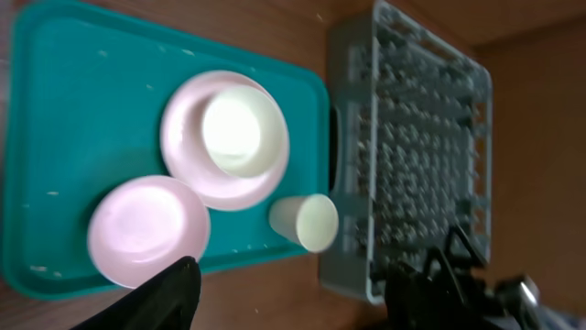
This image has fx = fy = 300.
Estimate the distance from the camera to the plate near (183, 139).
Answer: 373 millimeters.
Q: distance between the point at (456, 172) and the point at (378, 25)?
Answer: 437 millimeters.
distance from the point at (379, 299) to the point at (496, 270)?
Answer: 609 millimeters.
